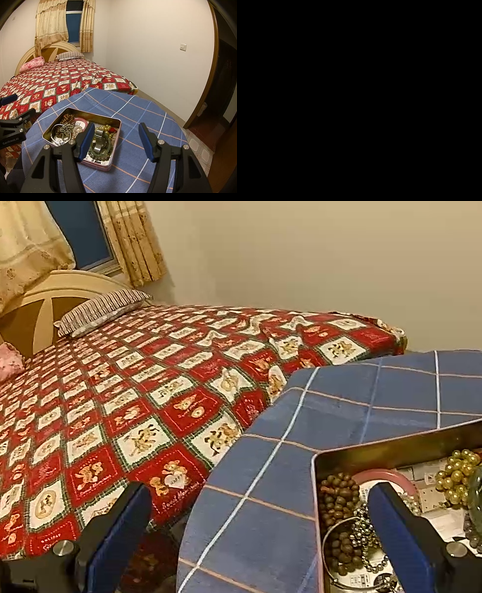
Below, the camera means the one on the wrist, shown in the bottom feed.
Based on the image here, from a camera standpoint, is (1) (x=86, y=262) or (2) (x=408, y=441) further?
(1) (x=86, y=262)

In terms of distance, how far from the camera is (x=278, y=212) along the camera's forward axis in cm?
161.9

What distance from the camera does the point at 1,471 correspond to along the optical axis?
0.52 m

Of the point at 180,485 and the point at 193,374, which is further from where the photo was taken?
the point at 193,374

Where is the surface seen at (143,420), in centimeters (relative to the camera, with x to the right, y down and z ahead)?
(-16.4, 3.9, 49.4)

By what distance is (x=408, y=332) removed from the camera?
4.618 feet

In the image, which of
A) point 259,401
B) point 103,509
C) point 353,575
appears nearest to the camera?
point 353,575

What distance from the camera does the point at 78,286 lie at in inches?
72.12

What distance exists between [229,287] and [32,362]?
5.338ft

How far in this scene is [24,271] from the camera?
1541 mm

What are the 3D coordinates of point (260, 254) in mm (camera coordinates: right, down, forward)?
(124, -988, 1945)

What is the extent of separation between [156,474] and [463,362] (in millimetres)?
494

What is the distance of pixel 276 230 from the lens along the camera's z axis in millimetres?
1719

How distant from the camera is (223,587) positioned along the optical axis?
8.54 inches

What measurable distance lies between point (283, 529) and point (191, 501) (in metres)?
0.15

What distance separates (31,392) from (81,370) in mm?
253

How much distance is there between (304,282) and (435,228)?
0.93m

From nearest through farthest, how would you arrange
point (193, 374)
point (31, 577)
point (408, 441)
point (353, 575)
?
point (31, 577) → point (353, 575) → point (408, 441) → point (193, 374)

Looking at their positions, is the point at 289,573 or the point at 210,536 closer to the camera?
the point at 289,573

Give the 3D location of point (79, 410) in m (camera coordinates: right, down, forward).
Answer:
(-0.382, 0.030, 0.648)

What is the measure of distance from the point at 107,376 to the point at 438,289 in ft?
4.66

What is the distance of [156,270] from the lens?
211.0cm

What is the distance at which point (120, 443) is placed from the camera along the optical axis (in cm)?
45.4
